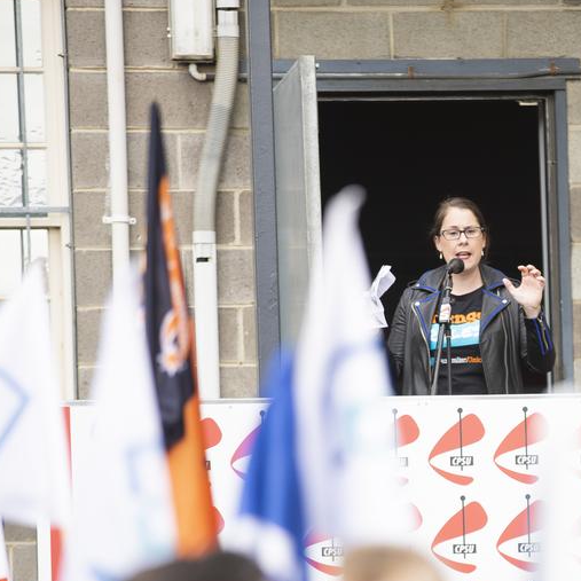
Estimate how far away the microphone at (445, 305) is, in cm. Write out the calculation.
Opposite edges: (458, 257), (440, 323)
Physical size parallel to the image plane ~ 26.3 cm
Apparent size = sqrt((458 - 440)**2 + (323 - 257)**2) = 68 px
Focal length ~ 3390 px
Distance = focal length * physical size / apparent size = 3390 * 26.3 / 68 = 1311.1 cm
